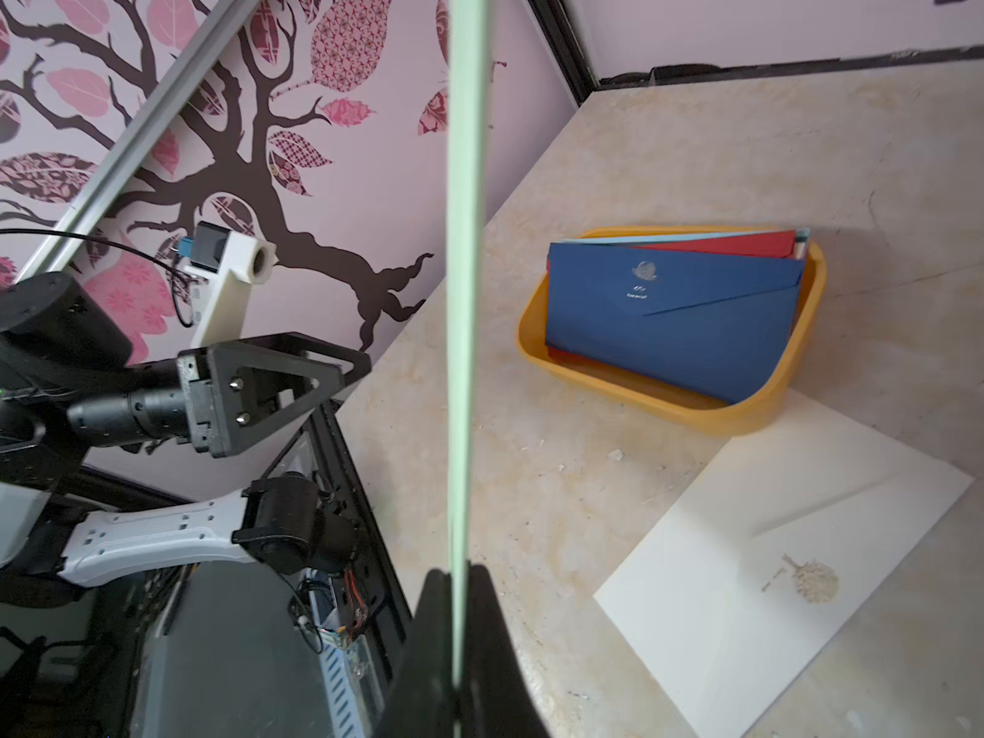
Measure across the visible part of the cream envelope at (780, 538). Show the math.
True span ≈ 21.9 cm
Opposite edges: (655, 677), (877, 432)
Span in the image = √((877 − 655)² + (677 − 432)²) = 331 px
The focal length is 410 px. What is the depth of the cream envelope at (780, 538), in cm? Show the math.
Distance from the camera = focal length × true span / span in the image = 410 × 21.9 / 331 = 27.1 cm
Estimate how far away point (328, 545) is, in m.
0.475
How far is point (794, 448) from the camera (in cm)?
30.6
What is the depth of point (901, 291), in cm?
31.1
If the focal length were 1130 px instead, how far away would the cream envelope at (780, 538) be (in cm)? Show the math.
Distance from the camera = focal length × true span / span in the image = 1130 × 21.9 / 331 = 74.8 cm
